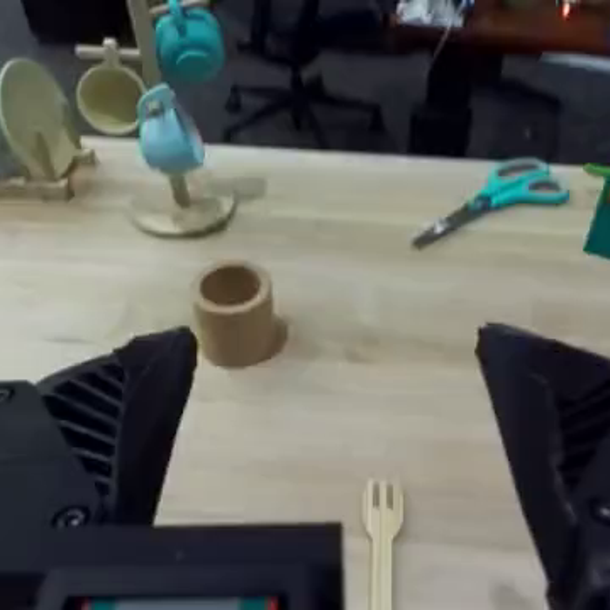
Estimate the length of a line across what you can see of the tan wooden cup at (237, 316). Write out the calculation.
Physical size ≈ 7.8 cm
Edge pixels: (221, 264), (252, 364)
Apparent size = √((252 - 221)² + (364 - 264)²) = 105 px
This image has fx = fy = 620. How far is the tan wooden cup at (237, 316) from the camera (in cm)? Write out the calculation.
Distance = focal length × physical size / apparent size = 620 × 7.8 / 105 = 46.1 cm
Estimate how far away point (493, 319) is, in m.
0.506
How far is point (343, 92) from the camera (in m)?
2.788
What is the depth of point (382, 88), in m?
2.831
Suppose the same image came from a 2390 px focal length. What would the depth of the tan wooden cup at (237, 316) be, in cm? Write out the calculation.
Distance = focal length × physical size / apparent size = 2390 × 7.8 / 105 = 177.5 cm
